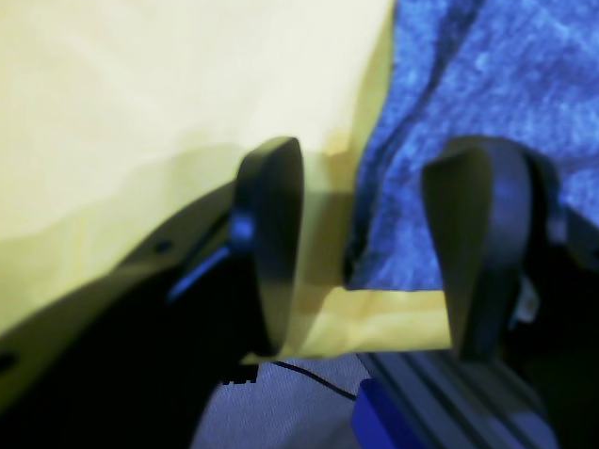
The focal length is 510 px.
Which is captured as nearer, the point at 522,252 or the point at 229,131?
the point at 522,252

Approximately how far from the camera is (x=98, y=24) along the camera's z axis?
13.8 centimetres

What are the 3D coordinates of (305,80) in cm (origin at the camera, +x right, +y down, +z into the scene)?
(0.2, -4.3, 15.3)

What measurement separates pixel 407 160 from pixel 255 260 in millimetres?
84

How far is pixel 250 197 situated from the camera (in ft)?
0.28

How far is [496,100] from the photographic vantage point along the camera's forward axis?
0.517 ft

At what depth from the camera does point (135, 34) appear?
14.1 centimetres

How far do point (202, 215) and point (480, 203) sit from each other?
0.161ft

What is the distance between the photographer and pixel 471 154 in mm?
86

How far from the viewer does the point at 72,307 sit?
0.242ft

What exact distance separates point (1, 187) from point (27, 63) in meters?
0.03

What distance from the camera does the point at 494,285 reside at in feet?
0.27

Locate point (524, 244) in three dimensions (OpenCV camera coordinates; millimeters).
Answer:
(37, 3, 80)

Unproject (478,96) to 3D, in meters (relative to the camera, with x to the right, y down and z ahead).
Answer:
(0.058, -0.041, 0.156)

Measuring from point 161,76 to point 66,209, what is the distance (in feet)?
0.14

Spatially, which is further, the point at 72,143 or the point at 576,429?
the point at 72,143

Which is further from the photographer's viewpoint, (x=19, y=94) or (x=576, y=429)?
(x=19, y=94)

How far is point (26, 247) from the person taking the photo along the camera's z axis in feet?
0.49

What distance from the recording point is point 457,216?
9.4 cm

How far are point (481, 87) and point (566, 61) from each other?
0.108 ft
